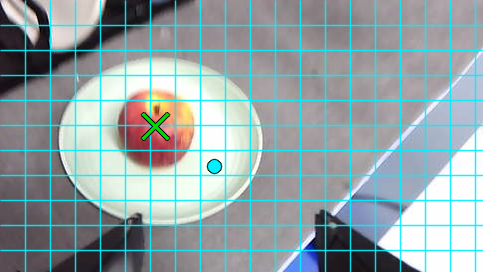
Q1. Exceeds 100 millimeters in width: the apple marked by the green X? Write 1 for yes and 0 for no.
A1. 0

